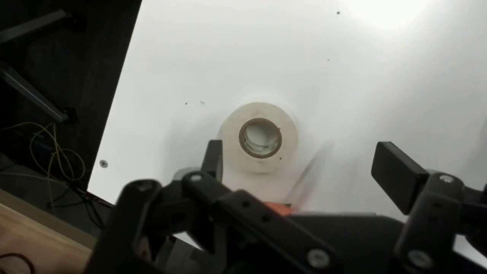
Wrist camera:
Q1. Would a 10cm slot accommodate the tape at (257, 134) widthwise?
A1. Yep.

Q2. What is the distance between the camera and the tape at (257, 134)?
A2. Approx. 22.1cm.

